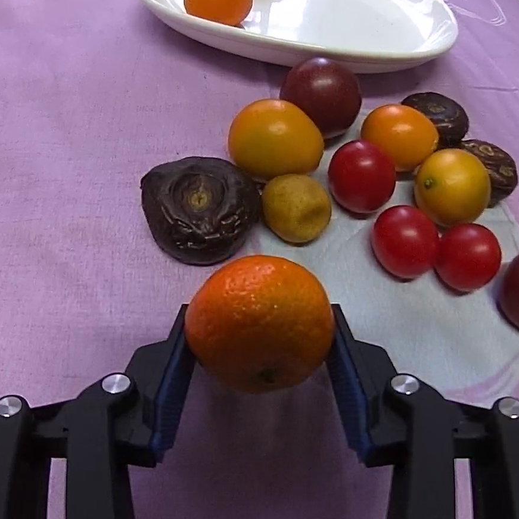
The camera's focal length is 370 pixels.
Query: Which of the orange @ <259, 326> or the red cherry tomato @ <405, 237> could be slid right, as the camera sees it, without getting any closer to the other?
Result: the red cherry tomato
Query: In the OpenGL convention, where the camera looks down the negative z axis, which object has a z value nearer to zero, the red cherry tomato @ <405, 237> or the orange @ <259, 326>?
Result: the orange
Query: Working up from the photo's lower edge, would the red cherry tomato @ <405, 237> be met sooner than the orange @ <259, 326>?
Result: no
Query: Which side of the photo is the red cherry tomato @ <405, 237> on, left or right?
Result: right
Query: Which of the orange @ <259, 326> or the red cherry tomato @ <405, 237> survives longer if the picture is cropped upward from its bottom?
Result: the red cherry tomato
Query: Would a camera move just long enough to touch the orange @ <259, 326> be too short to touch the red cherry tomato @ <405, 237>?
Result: yes
